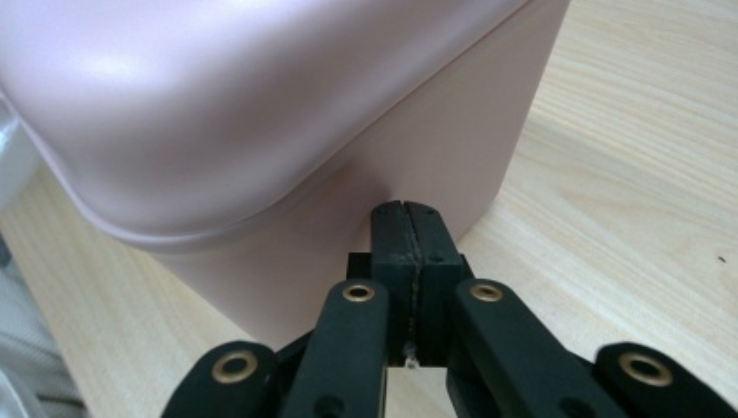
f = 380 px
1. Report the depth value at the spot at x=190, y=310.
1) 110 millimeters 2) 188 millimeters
2) 188 millimeters
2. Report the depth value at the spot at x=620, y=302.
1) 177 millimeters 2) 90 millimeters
1) 177 millimeters
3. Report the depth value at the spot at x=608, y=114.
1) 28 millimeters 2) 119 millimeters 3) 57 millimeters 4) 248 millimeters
4) 248 millimeters
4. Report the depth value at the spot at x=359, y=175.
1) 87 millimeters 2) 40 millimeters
1) 87 millimeters
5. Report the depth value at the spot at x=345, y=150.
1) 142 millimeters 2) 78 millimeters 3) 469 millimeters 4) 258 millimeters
2) 78 millimeters
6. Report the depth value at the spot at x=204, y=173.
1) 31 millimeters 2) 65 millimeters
2) 65 millimeters
